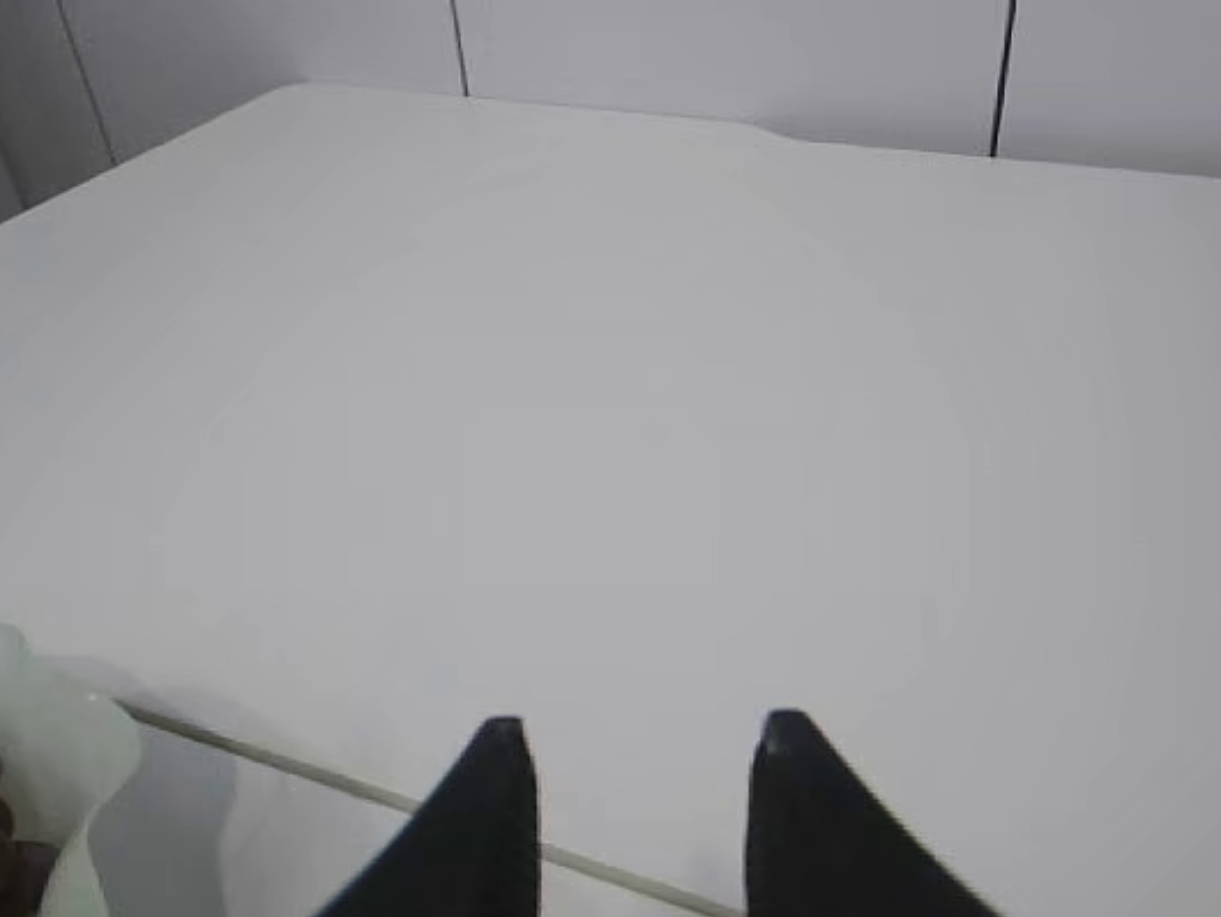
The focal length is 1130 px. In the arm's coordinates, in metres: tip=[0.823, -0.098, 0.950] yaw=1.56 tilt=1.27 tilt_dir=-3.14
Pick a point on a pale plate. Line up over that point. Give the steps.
Pale plate: pixel (67, 743)
Where the gripper would land: below the picture
Gap right in the picture ≈ -0.160 m
Gap up in the picture ≈ 0.122 m
Picture right, in the arm's axes = (cos(yaw), sin(yaw)) = (cos(1.56), sin(1.56)) = (0.011, 1.000)
Picture up, in the arm's axes = (-sin(yaw), cos(yaw)) = (-1.000, 0.011)
Move = gap right × picture right + gap up × picture up = -0.160 × (0.011, 1.000) + 0.122 × (-1.000, 0.011) = (-0.124, -0.159) m
Target = tip + move = (0.823, -0.098) + (-0.124, -0.159) = (0.699, -0.257) m
Length of the move = √((-0.124)² + (-0.159)²) = 0.202 m
Lined up before the move (within 0.02 m)? 0.202 ≥ 0.02, so no
